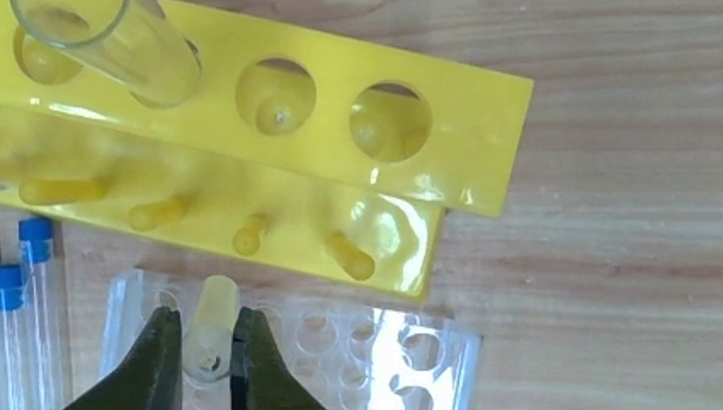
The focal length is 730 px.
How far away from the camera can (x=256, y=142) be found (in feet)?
0.66

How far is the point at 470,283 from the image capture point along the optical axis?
0.977ft

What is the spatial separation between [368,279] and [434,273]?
0.104 ft

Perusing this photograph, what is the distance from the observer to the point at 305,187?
0.904ft

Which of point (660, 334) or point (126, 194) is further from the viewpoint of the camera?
point (660, 334)

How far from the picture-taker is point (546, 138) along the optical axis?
0.30 meters

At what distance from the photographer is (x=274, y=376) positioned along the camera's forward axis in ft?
0.34

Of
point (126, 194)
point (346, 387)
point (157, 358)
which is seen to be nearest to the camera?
point (157, 358)

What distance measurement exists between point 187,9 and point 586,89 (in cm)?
16.8

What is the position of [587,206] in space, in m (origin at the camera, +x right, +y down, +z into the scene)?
(0.086, 0.001, 0.301)

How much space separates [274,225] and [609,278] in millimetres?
133

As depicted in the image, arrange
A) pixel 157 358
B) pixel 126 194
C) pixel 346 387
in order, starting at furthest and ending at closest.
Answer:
pixel 346 387, pixel 126 194, pixel 157 358

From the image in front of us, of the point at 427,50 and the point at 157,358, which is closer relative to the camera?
the point at 157,358

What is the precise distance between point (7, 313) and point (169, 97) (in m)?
0.15

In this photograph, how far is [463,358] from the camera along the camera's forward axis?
11.70 inches

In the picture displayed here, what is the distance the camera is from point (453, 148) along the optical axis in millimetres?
204

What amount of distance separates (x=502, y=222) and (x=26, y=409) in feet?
0.68

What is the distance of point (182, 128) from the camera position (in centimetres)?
19.7

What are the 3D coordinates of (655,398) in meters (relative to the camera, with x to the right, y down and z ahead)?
(0.114, 0.077, 0.306)

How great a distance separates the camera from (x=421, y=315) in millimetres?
296

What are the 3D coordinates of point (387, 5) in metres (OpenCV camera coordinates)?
(0.009, -0.077, 0.292)

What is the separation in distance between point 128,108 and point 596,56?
0.19m
